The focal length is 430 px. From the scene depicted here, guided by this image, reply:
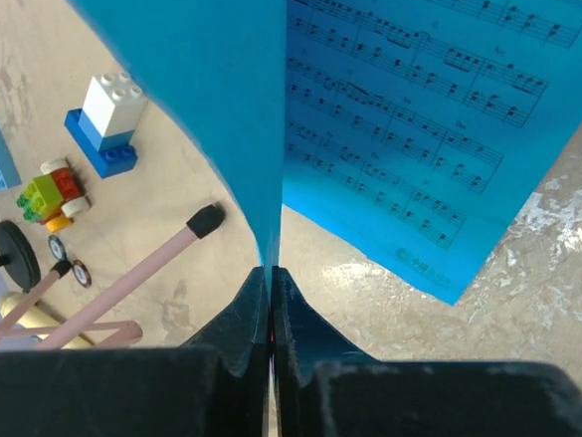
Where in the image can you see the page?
(174,67)

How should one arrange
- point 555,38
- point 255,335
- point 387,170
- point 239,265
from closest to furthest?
point 255,335, point 555,38, point 387,170, point 239,265

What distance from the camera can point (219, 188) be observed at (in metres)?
0.335

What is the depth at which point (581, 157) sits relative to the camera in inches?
7.44

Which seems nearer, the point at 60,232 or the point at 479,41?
the point at 479,41

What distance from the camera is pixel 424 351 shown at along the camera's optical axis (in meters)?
0.273

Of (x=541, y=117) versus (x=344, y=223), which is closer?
(x=541, y=117)

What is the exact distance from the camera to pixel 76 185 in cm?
45.5

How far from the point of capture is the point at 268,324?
99 mm

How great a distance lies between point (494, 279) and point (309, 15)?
0.174 metres

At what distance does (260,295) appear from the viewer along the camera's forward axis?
0.110m

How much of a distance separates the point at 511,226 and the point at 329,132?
0.361 feet

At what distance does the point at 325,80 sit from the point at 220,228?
15.7 cm

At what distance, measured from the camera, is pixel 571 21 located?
173mm

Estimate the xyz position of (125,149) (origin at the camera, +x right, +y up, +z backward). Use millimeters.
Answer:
(-147, 61, -378)

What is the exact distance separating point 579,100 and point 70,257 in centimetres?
56.8

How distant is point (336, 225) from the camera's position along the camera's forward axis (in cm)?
27.8

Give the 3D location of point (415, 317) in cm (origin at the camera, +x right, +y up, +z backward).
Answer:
(7.7, -6.1, -27.0)
